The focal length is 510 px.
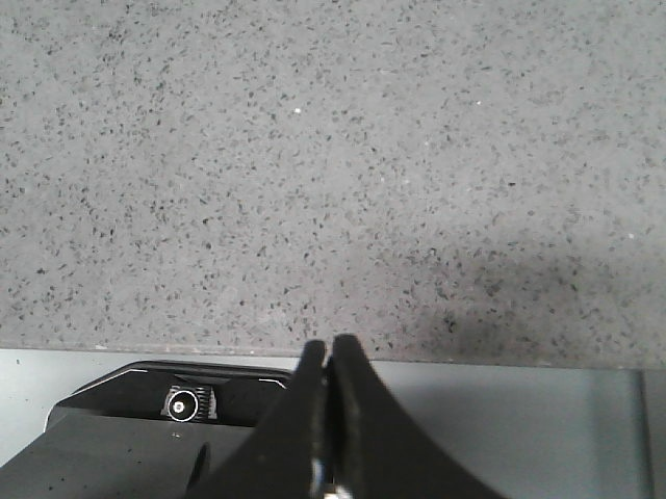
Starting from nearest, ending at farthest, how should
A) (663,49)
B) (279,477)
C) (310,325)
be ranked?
(279,477)
(310,325)
(663,49)

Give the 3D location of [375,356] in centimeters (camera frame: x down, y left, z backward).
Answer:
(4.8, -1.8, -20.6)

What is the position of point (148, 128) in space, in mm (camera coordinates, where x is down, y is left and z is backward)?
(-49, 82, -232)

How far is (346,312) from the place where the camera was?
210 millimetres

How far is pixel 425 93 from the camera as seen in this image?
231 millimetres

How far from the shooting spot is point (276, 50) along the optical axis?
0.782ft

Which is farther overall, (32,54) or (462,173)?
(32,54)

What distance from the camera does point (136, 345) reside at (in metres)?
0.210

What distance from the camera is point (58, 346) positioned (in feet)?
0.693

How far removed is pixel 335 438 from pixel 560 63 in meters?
0.205

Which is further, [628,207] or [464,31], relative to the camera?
[464,31]

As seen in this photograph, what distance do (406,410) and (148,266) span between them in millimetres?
121

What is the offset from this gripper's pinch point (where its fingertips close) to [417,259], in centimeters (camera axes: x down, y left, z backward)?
(-2.3, -3.4, -9.7)

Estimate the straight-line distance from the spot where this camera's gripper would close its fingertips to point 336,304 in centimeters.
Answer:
9.4

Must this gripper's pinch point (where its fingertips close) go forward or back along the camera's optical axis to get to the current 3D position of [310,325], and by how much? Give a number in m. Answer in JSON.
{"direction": "forward", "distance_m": 0.092}

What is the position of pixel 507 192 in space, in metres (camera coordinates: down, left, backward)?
(-0.019, -0.075, -0.218)

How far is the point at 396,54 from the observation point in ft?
0.773

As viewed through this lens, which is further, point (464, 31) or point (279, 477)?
point (464, 31)

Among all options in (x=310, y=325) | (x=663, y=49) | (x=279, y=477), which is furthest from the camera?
(x=663, y=49)

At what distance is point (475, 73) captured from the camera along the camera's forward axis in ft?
0.760

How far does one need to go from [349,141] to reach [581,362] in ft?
0.427

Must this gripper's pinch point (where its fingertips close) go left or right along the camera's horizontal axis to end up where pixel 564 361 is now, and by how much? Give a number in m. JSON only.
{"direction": "right", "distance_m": 0.089}

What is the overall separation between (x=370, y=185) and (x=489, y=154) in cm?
5.3

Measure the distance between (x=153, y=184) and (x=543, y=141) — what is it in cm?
17.1

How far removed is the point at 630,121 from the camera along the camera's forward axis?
0.734ft

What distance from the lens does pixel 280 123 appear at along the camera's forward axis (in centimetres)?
23.0

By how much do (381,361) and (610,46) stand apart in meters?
0.174
